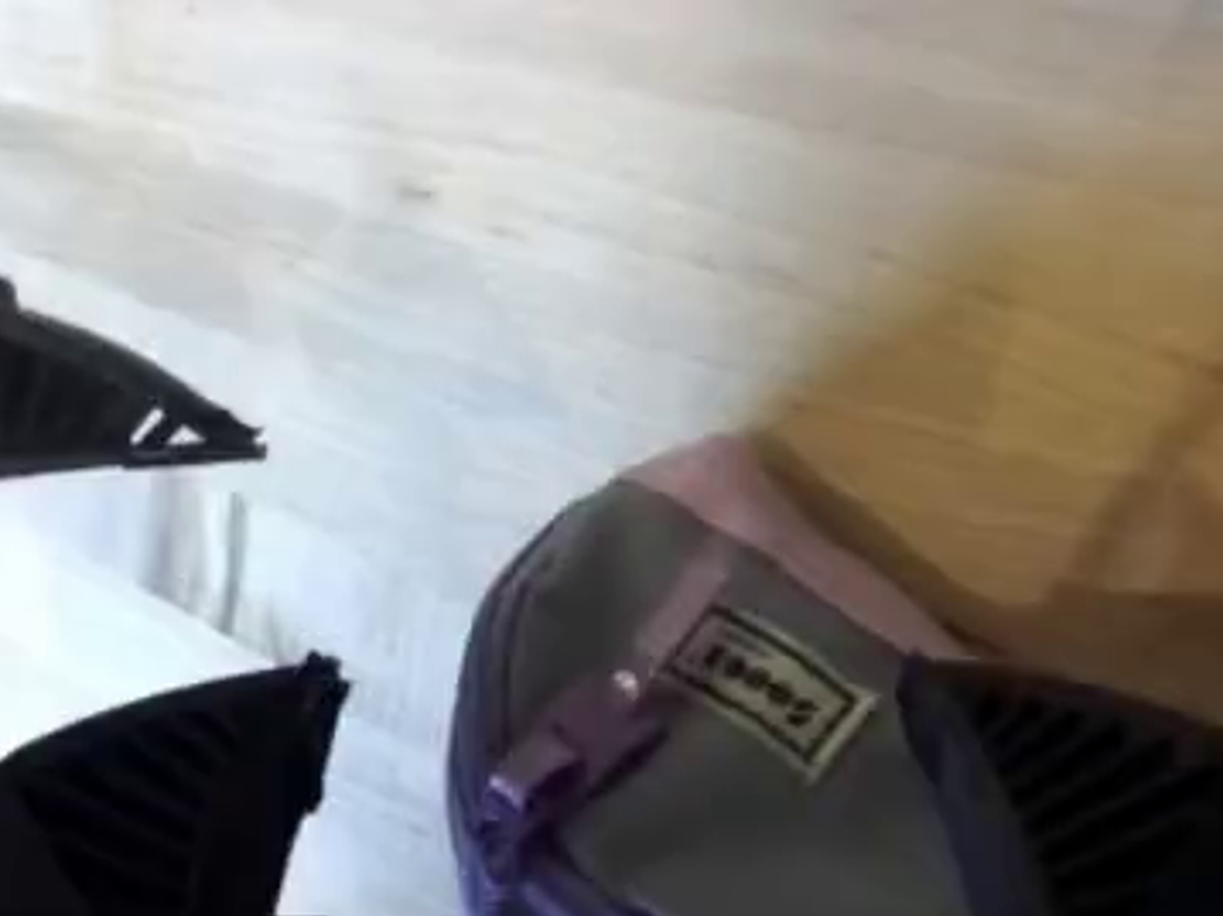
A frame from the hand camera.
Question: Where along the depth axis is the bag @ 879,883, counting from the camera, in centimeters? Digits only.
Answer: 20.6

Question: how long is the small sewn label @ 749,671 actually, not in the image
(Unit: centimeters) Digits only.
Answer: 3.4

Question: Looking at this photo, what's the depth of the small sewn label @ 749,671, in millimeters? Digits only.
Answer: 227

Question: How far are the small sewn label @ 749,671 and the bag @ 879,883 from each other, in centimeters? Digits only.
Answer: 4.4

